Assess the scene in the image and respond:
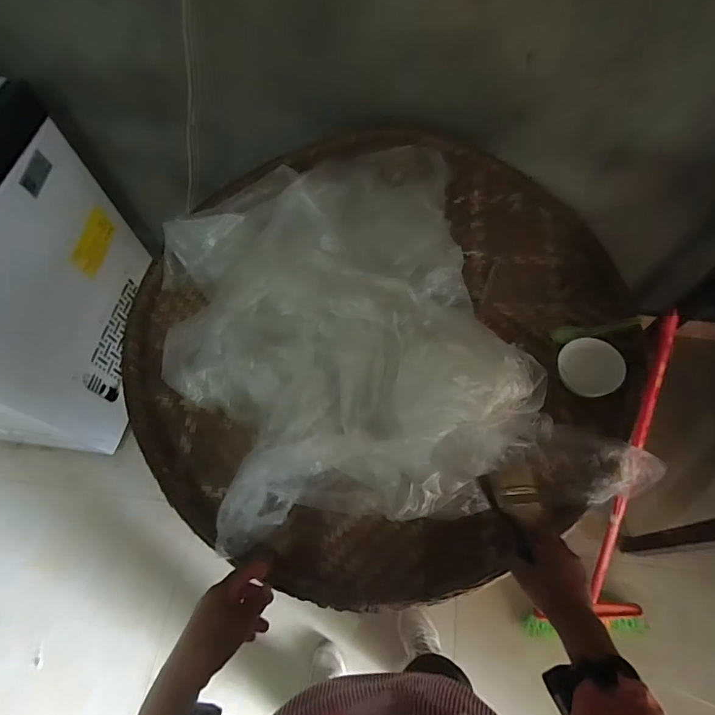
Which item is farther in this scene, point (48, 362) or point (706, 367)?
point (706, 367)

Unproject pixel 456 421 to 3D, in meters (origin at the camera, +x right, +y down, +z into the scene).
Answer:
(0.156, 0.101, 0.655)

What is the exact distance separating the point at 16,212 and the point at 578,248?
122.9 cm

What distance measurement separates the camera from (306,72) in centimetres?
90.7

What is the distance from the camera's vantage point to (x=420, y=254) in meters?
0.879

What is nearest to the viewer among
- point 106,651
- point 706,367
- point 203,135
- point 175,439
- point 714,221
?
point 175,439

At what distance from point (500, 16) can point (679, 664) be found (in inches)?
81.20

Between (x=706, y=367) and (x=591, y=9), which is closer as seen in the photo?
(x=591, y=9)

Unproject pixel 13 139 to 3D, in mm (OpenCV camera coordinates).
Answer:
(-721, -454, 935)

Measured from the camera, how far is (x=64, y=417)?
1243 millimetres

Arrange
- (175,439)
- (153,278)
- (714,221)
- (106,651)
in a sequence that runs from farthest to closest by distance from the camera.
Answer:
(106,651) → (714,221) → (153,278) → (175,439)

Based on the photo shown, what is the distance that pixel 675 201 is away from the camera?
45.00 inches

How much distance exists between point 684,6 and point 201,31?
86.6 cm

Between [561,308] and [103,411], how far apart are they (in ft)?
4.384

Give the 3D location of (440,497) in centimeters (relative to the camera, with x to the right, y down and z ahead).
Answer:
(12.9, 21.7, 64.1)

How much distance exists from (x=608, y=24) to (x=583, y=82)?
10.1 centimetres

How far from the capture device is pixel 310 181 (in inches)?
35.86

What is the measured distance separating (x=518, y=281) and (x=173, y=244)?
2.452 ft

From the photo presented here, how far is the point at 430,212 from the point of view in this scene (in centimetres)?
91.0

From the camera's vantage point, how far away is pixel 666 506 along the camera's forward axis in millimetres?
1521

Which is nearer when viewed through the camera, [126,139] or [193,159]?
[193,159]

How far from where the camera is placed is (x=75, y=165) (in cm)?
110.3

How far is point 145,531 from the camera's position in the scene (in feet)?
4.504
